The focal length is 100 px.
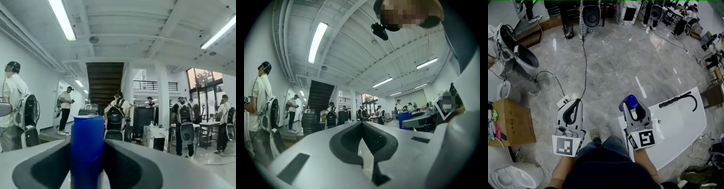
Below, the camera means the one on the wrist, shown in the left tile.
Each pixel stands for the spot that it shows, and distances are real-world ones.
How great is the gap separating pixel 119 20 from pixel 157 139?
9.041 feet

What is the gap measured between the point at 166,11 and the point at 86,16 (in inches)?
62.57

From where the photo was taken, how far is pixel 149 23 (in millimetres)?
1988

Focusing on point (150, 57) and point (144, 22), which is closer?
point (144, 22)

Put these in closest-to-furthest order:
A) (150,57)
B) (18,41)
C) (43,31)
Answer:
1. (18,41)
2. (43,31)
3. (150,57)

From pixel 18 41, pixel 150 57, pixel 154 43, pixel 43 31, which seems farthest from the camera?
pixel 150 57

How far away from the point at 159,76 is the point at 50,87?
384.9 cm

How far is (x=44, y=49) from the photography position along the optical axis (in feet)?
6.165

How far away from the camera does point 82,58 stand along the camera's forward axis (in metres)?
2.835

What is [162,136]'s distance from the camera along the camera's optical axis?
2.332m

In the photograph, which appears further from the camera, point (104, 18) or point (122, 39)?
point (122, 39)

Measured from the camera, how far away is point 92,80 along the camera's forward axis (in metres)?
3.952

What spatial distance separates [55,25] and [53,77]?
2.229 meters

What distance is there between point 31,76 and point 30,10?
184.8cm

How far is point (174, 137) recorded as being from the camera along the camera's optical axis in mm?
3092

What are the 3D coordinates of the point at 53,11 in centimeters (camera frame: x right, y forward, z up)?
(-88.6, 101.8, 130.2)

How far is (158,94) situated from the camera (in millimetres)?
3197

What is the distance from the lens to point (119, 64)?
358.4cm

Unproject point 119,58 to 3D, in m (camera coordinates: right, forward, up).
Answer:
(0.094, 3.021, 1.103)

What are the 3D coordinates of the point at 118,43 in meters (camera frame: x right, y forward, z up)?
(0.057, 2.634, 1.419)

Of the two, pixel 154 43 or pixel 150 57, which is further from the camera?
pixel 150 57

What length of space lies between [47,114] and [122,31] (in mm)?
3689

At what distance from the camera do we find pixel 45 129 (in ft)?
9.591
